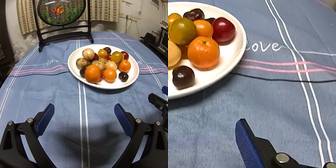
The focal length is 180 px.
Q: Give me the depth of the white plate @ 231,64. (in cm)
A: It's roughly 22.6 cm from the lens.
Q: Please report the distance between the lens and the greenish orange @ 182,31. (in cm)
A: About 22.5 cm.
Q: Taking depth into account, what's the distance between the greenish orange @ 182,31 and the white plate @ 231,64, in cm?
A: I get 8.1 cm.
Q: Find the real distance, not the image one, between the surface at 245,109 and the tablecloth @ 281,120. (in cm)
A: It comes to 4.8 cm.
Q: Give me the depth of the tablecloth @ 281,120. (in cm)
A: 22.3 cm from the camera.
